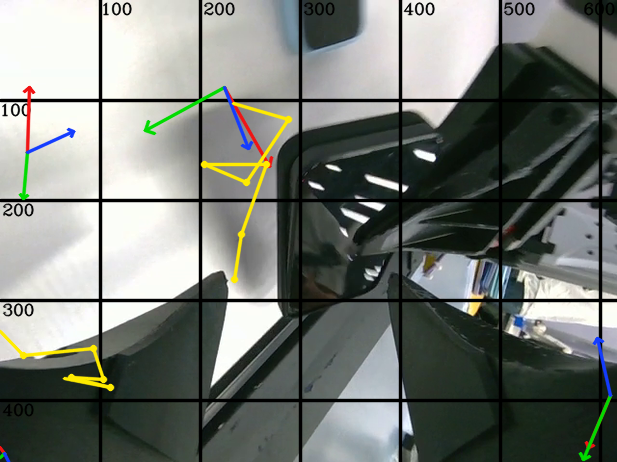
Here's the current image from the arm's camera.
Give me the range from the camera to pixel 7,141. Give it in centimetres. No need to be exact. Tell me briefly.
Depth: 13 centimetres.
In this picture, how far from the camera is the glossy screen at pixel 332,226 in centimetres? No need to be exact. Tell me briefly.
Around 19 centimetres.
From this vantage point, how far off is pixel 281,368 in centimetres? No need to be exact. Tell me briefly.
Its depth is about 31 centimetres.
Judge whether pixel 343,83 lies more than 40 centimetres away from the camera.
Nope.
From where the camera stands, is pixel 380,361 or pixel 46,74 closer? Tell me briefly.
It's pixel 46,74.
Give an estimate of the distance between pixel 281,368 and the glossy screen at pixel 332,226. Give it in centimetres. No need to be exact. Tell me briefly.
I get 17 centimetres.
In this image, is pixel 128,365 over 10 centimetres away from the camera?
Nope.
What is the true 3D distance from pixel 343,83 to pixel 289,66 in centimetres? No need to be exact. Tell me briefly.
~6 centimetres
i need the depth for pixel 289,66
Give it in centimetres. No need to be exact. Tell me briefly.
The camera is 23 centimetres from pixel 289,66.
